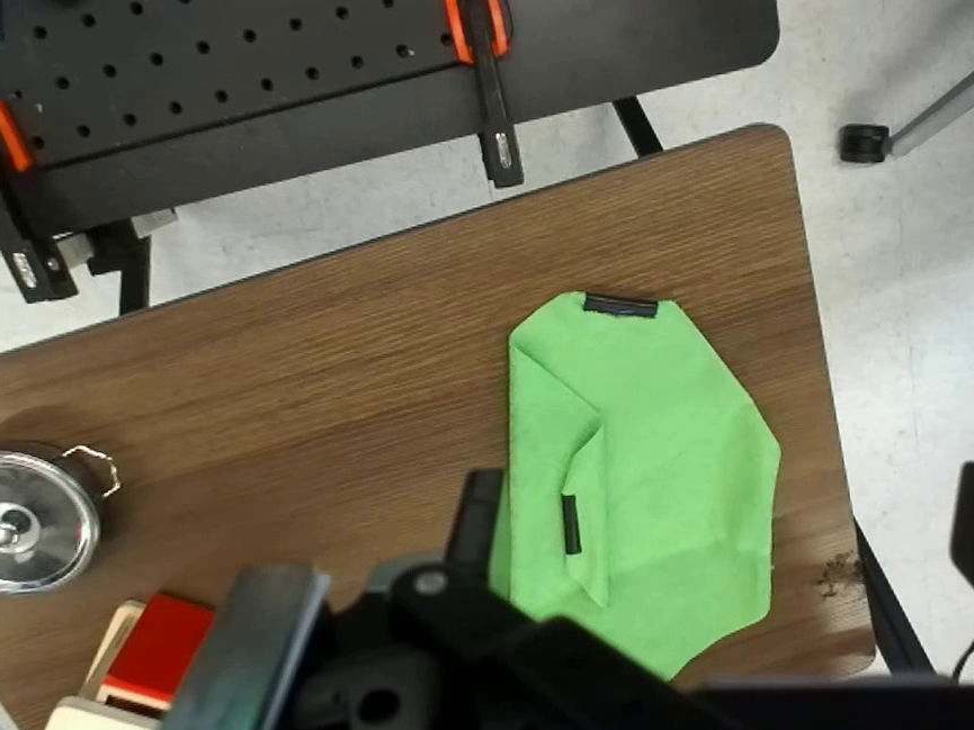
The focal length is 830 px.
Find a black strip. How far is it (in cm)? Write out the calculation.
Position in the image: (568, 498)
Opposite edges: (568, 494), (573, 554)
Apparent span = sqrt((573 - 568)^2 + (554 - 494)^2) = 60 px
Actual span ≈ 4.3 cm
Distance = focal length * actual span / apparent span = 830 * 4.3 / 60 = 59.5 cm
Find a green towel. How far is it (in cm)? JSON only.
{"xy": [643, 436], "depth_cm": 57.5}
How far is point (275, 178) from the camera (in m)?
0.482
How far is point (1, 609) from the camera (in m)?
0.563
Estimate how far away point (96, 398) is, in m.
0.518
